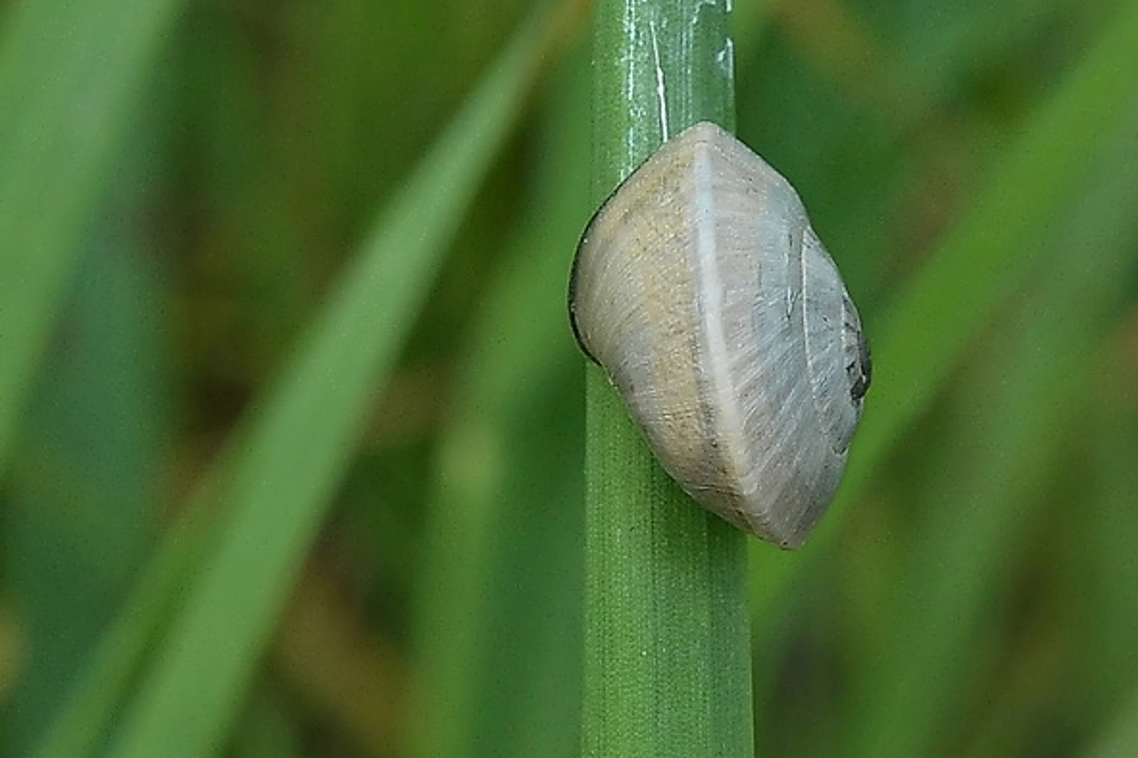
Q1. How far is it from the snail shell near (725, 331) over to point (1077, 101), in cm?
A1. Close to 1.6 centimeters.

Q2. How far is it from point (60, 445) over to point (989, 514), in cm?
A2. Close to 3.8 centimeters.

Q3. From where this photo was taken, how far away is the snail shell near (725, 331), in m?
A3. Close to 0.060 meters.

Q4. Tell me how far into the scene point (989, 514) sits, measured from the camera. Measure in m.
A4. Approximately 0.088 meters.

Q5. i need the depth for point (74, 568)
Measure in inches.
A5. 3.3 inches or so.

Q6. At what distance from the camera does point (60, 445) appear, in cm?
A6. It's roughly 8.4 centimeters from the lens.

